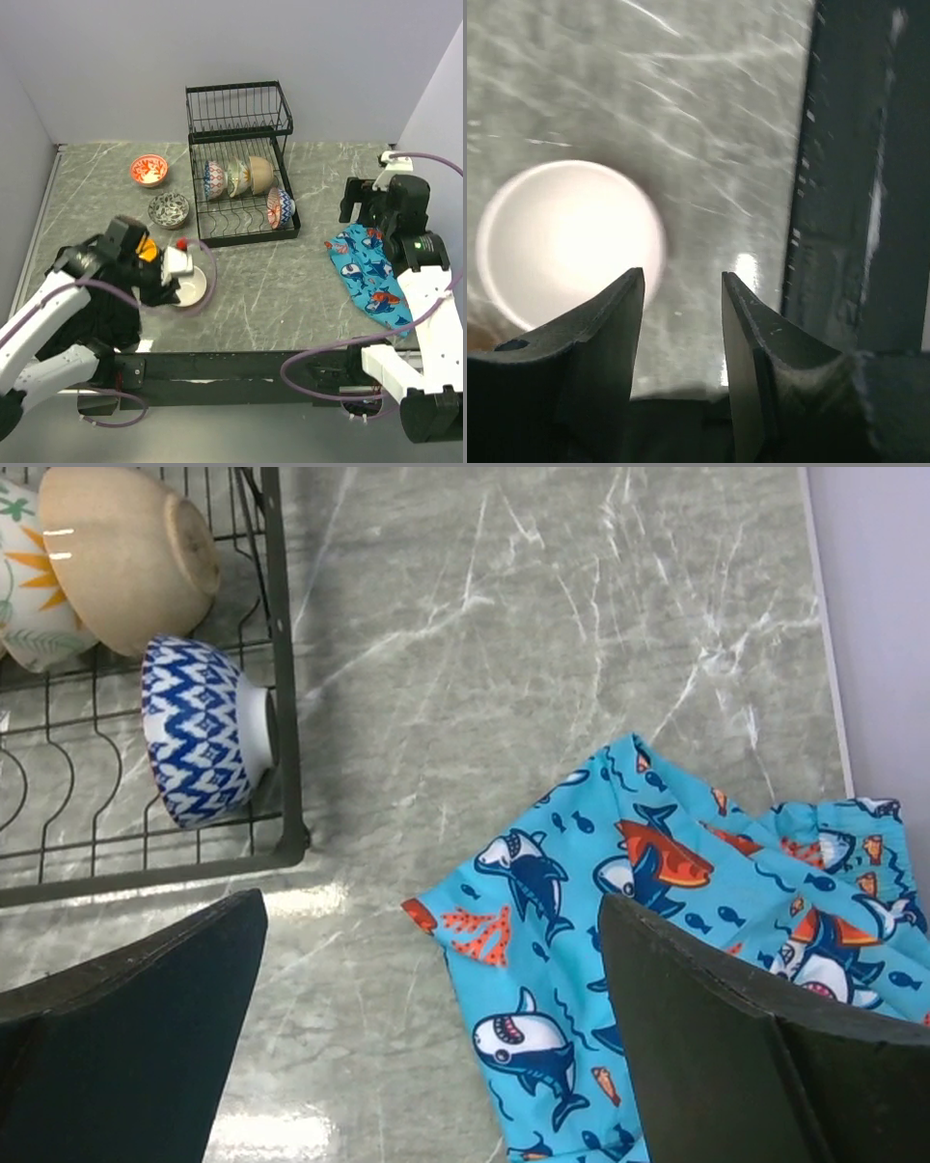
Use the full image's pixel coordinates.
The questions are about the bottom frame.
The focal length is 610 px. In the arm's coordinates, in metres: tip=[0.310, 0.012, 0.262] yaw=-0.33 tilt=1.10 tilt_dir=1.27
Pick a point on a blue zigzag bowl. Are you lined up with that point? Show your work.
Blue zigzag bowl: at (199, 728)
Spot straight below the gripper: (465, 944)
Offset right in the image ≈ -0.137 m
Offset up in the image ≈ 0.109 m
Image right, in the arm's axes = (cos(yaw), sin(yaw)) = (cos(-0.33), sin(-0.33)) = (0.946, -0.324)
Image up, in the arm's axes = (-sin(yaw), cos(yaw)) = (0.324, 0.946)
Move = offset right · image right + offset up · image up = -0.137 · (0.946, -0.324) + 0.109 · (0.324, 0.946) = (-0.094, 0.148) m
Goal = tip + move = (0.310, 0.012) + (-0.094, 0.148) = (0.216, 0.160) m
Length of the move = √((-0.094)² + 0.148²) = 0.175 m
Lined up (within 0.02 m)? 0.175 ≥ 0.02, so no
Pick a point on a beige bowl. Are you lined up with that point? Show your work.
Beige bowl: at (129, 545)
Spot straight below the gripper: (465, 944)
Offset right in the image ≈ -0.189 m
Offset up in the image ≈ 0.225 m
Image right, in the arm's axes = (cos(yaw), sin(yaw)) = (cos(-0.33), sin(-0.33)) = (0.946, -0.324)
Image up, in the arm's axes = (-sin(yaw), cos(yaw)) = (0.324, 0.946)
Move = offset right · image right + offset up · image up = -0.189 · (0.946, -0.324) + 0.225 · (0.324, 0.946) = (-0.106, 0.274) m
Goal = tip + move = (0.310, 0.012) + (-0.106, 0.274) = (0.204, 0.286) m
Length of the move = √((-0.106)² + 0.274²) = 0.294 m
Lined up (within 0.02 m)? 0.294 ≥ 0.02, so no
